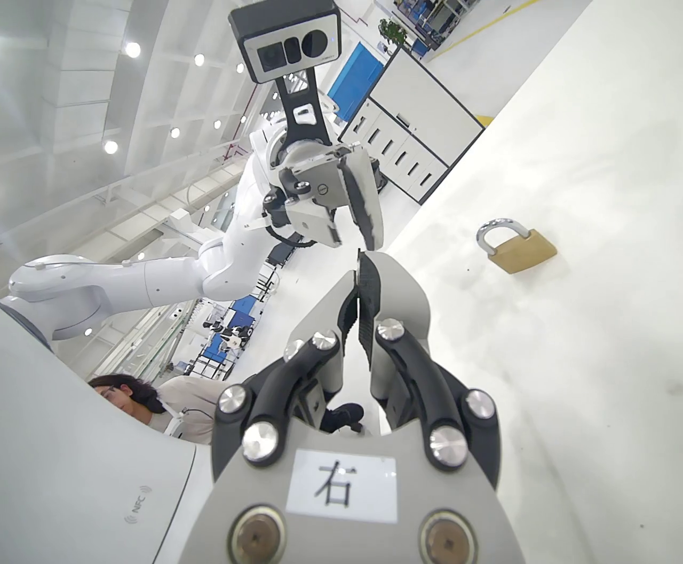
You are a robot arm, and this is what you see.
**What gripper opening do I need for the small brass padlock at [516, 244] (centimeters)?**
4.2 centimeters

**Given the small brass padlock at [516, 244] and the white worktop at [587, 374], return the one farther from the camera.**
the small brass padlock

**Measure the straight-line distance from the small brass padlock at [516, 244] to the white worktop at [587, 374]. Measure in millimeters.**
106 millimeters

